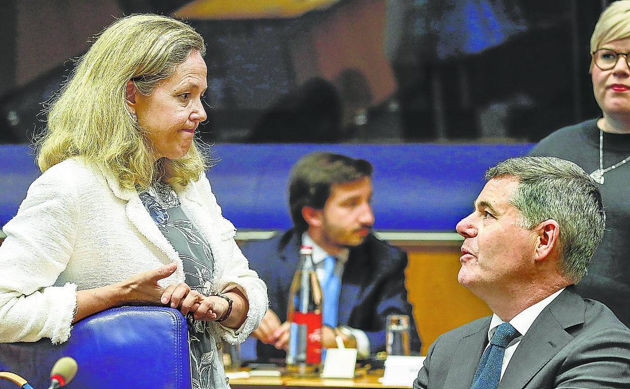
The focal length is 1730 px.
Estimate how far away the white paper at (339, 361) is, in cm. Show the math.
Edge pixels: (322, 363), (356, 363)
Actual size ≈ 11.3 cm
Size in the image = 356 − 322 = 34 px
Distance from the camera = focal length × actual size / size in the image = 1730 × 11.3 / 34 = 575.0 cm
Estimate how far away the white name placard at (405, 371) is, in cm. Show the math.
Edge pixels: (384, 365), (423, 365)
Actual size ≈ 12.7 cm
Size in the image = 423 − 384 = 39 px
Distance from the camera = focal length × actual size / size in the image = 1730 × 12.7 / 39 = 563.4 cm
